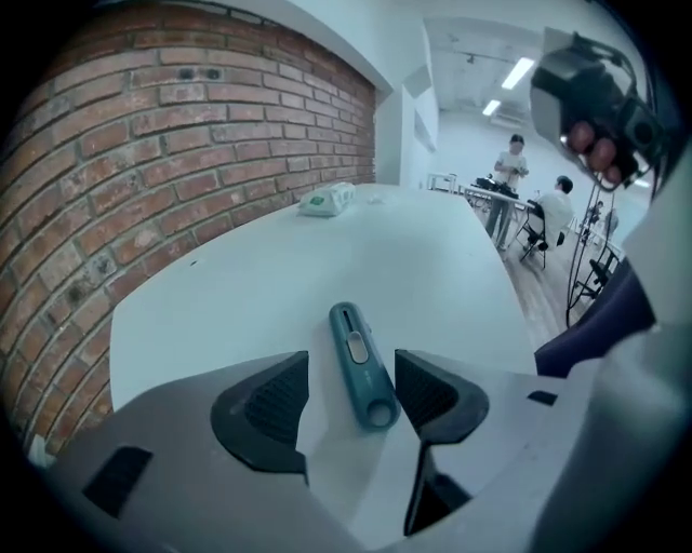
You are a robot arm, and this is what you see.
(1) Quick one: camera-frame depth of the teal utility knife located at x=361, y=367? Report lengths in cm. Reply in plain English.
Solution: The camera's distance to the teal utility knife located at x=361, y=367 comes out to 10.0 centimeters.
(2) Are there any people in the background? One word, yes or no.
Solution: Yes
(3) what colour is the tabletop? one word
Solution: White
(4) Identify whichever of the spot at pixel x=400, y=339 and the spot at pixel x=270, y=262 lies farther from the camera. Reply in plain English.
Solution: Of the spot at pixel x=400, y=339 and the spot at pixel x=270, y=262, the camera is farther from the spot at pixel x=270, y=262.
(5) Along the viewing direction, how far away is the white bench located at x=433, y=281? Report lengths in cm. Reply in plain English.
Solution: The camera's distance to the white bench located at x=433, y=281 comes out to 19.2 centimeters.
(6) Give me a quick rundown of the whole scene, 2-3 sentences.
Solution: A gripper with two dark ridged fingers is over a white table, with a slim teal cutter lying between the fingers. A soft white pack with a green mark sits farther back on the table, next to a red brick wall. On the right, a hand holds a dark device, and people are around tables in a bright room behind it.
